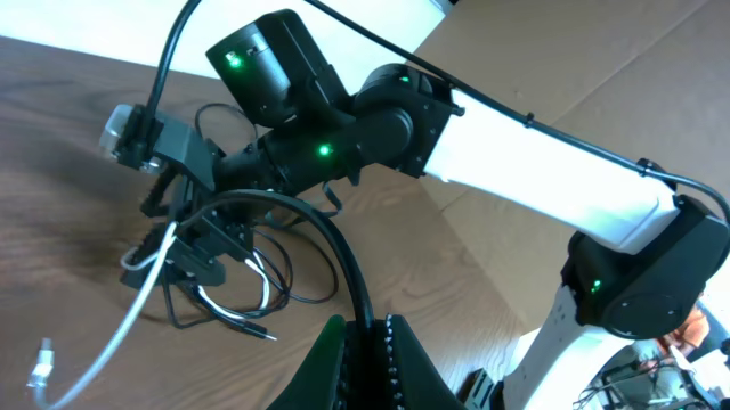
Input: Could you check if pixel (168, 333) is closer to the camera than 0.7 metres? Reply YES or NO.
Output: YES.
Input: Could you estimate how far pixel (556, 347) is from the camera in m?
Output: 0.376
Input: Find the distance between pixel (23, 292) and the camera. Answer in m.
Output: 0.322
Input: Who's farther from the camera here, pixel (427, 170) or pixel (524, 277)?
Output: pixel (524, 277)
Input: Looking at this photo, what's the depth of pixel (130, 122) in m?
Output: 0.245
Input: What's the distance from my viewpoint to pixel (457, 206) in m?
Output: 1.070
